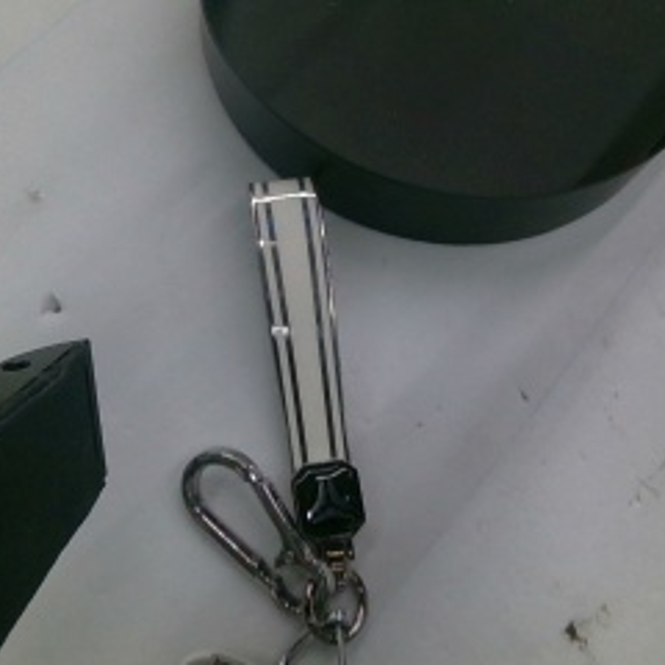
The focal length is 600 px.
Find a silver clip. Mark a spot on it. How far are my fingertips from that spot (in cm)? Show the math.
Where the fingertips would meet: at (382, 366), depth ≈ 11.2 cm
Silver clip: at (295, 555), depth ≈ 14.0 cm
Forward = object depth − fingertip depth = 14.0 − 11.2 = 2.8 cm
Right of the fingertips ≈ -1.8 cm
Down from the fingertips ≈ 4.6 cm
Total distance = √(forward² + right² + down²) = √(2.8² + (-1.8)² + 4.6²) = 5.7 cm
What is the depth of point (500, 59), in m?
0.186
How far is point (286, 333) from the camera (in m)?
0.151
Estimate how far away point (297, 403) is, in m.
0.148
